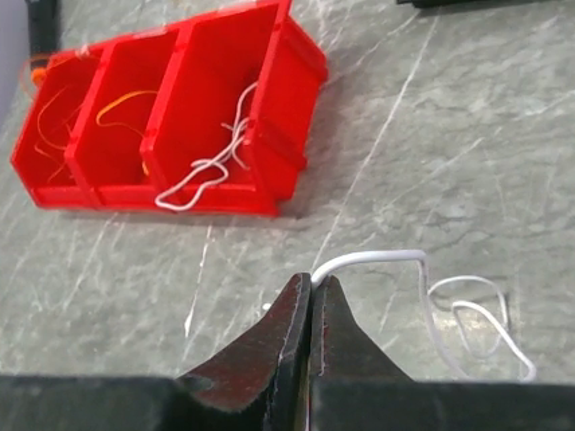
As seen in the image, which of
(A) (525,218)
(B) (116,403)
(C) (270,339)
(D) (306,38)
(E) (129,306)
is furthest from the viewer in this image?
(E) (129,306)

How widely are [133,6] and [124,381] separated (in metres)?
0.812

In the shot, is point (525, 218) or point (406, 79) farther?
point (406, 79)

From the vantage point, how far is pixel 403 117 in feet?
1.393

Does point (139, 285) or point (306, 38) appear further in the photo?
point (139, 285)

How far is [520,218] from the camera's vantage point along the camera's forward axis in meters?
0.340

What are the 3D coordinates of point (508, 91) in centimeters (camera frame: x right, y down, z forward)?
(16.3, -9.2, 37.8)

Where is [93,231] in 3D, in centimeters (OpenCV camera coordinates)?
(-21.9, 1.8, 62.0)

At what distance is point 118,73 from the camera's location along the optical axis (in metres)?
0.576

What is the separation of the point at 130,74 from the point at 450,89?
0.349 meters

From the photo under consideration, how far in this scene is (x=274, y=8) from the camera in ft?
1.471

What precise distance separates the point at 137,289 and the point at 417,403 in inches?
21.10

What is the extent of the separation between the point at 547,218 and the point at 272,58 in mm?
239

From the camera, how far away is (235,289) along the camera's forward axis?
46.5 cm

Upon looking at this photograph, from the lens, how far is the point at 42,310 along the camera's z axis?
0.625 meters

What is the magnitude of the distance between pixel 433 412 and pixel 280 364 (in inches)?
2.19

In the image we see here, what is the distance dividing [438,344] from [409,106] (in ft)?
0.637

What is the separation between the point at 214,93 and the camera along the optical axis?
520mm

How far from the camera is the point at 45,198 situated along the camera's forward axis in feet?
2.053

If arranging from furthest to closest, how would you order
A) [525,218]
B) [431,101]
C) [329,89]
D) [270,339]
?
[329,89] > [431,101] > [525,218] > [270,339]

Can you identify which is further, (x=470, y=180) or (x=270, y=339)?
(x=470, y=180)

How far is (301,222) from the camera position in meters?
0.448

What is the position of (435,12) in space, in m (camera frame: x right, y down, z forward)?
(0.127, -0.174, 0.443)
